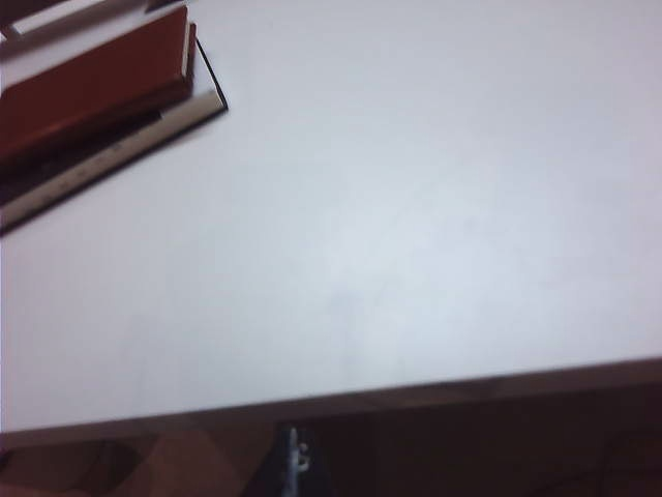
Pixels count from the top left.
closest between point (x=337, y=384) and point (x=179, y=304):
point (x=337, y=384)
foreground pick, point (x=32, y=237) vs point (x=215, y=323):
point (x=215, y=323)
point (x=206, y=253) vs point (x=71, y=461) farther:
point (x=71, y=461)
